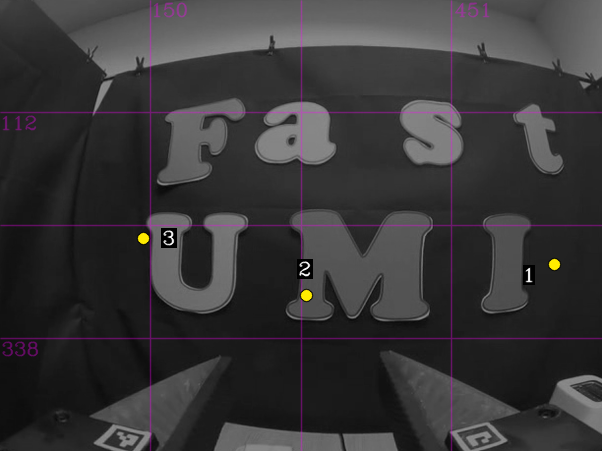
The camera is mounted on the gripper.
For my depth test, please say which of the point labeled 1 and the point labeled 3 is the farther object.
I think the point labeled 3.

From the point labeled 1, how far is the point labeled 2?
Just about 68.7 cm.

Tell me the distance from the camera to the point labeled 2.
I'd estimate 72.9 cm.

